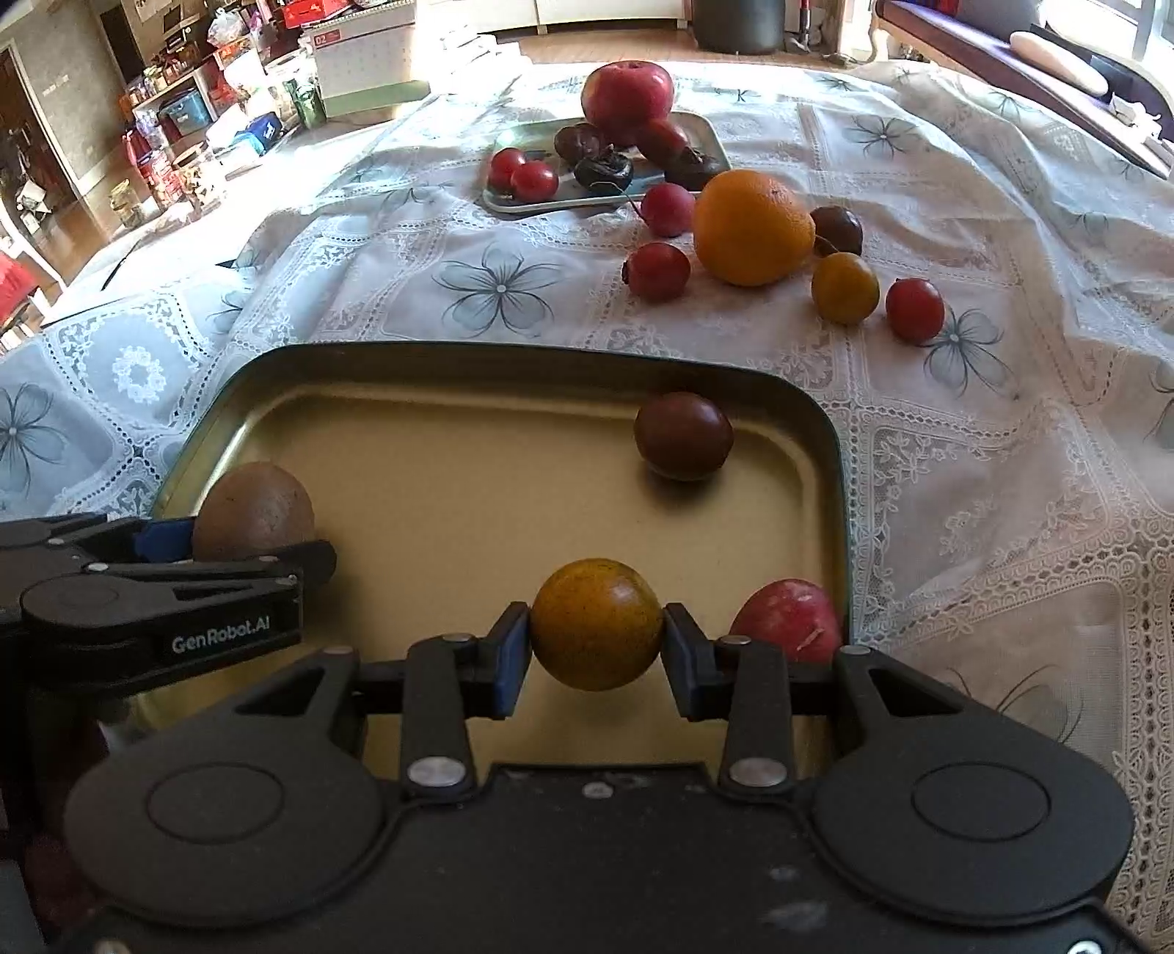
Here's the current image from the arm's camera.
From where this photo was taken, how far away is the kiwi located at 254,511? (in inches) 7.2in
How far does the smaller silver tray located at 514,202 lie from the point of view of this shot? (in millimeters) 354mm
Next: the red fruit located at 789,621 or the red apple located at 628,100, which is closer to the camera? the red fruit
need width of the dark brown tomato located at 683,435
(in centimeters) 4.0cm
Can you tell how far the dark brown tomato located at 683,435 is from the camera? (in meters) 0.212m
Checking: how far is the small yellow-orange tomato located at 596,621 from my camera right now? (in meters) 0.120m
